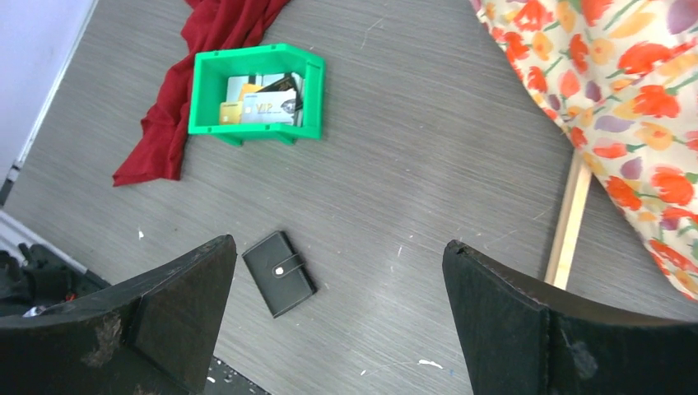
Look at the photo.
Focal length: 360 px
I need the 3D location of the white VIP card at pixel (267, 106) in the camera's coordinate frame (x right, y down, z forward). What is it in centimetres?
(-11.5, -14.3, 53.3)

